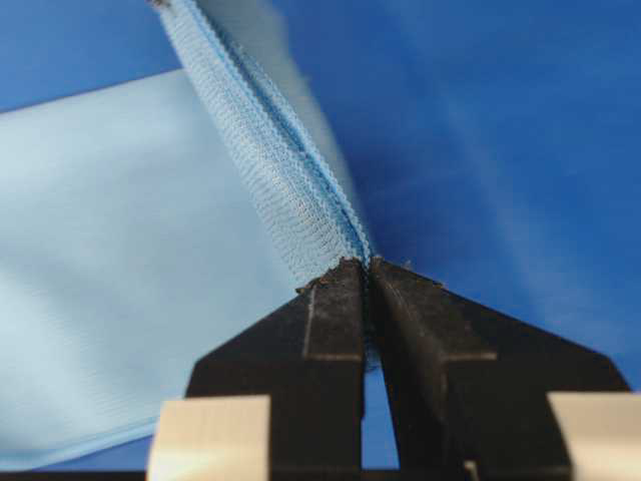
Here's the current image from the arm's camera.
Question: How far into the scene is point 544,279, counting from the camera?
a. 28 cm
b. 60 cm
Answer: a

Question: Tell me how far into the scene point 475,181 sits, measured from the camera.
a. 82 cm
b. 58 cm
c. 29 cm
d. 41 cm
Answer: c

Question: Depth estimate for point 579,91, please.
a. 30 cm
b. 66 cm
Answer: a

Question: Are the camera and point 614,286 separated by more than 20 cm?
a. Yes
b. No
Answer: a

